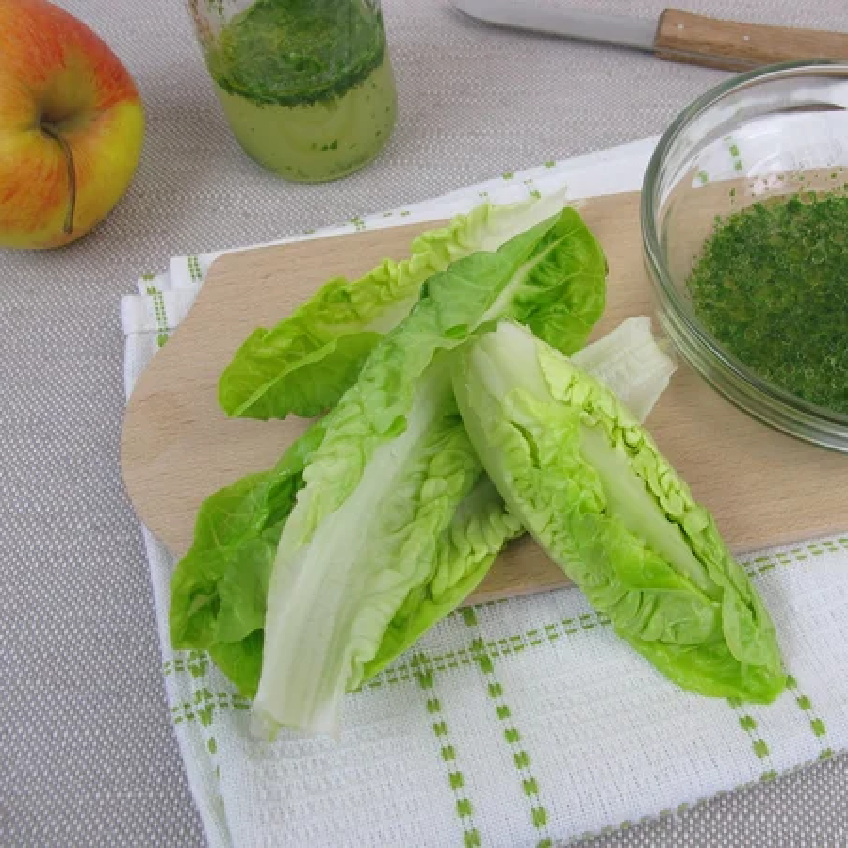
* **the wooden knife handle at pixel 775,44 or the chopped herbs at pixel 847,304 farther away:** wooden knife handle
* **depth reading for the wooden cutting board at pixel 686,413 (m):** 0.423
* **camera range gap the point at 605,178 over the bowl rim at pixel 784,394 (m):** 0.100
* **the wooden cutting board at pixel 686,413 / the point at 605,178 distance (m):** 0.102
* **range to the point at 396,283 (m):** 0.403
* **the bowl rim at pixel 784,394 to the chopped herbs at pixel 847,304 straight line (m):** 0.051
